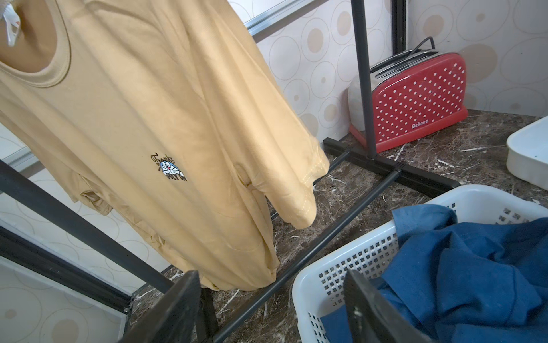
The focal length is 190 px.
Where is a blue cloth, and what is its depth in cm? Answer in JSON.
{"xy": [465, 275], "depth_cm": 19.1}
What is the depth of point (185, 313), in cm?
8.0
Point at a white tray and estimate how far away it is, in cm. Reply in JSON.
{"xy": [480, 204], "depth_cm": 29.8}
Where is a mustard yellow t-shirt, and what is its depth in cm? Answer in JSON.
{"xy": [155, 117], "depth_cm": 19.3}
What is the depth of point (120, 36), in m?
0.17
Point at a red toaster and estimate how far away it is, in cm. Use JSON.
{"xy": [417, 81], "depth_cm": 47.5}
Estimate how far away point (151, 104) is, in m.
0.19
